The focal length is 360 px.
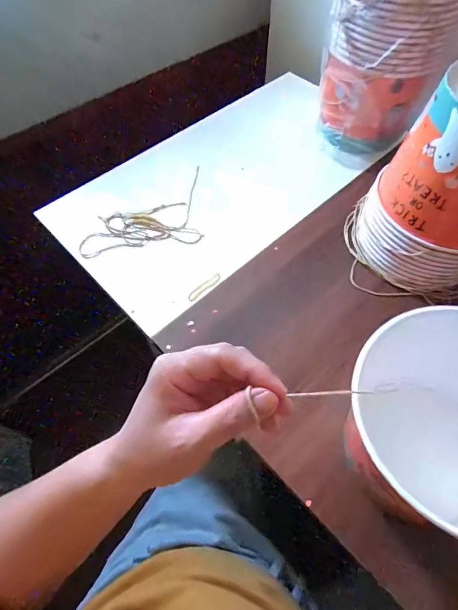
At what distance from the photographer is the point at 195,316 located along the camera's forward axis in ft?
1.453

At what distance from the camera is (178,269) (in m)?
0.476

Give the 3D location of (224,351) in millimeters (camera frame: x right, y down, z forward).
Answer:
(-3, 28, 212)

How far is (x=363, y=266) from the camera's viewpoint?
483 millimetres

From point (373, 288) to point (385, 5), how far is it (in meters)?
0.335

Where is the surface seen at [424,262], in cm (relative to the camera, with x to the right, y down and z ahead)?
(23.2, -5.1, 42.4)

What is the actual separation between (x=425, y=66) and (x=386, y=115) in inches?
2.78

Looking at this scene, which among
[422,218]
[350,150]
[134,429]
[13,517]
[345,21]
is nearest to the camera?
[134,429]

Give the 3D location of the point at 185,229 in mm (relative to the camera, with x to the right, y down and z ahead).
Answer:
(-63, -111, 522)

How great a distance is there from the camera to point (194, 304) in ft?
1.484

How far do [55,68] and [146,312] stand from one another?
1.457 feet

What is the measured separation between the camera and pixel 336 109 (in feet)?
1.819

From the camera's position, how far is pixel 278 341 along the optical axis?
1.399ft

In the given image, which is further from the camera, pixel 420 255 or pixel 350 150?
pixel 350 150

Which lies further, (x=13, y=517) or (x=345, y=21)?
(x=345, y=21)

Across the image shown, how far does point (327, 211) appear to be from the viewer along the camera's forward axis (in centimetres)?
53.5

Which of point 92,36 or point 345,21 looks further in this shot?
point 92,36

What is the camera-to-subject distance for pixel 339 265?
19.07 inches

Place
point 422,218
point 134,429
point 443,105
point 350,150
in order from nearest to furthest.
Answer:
1. point 134,429
2. point 443,105
3. point 422,218
4. point 350,150

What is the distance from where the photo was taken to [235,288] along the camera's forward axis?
1.524 feet

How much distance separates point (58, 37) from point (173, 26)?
0.835ft

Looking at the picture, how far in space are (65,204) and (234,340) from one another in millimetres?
336

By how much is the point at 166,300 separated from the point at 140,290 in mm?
38
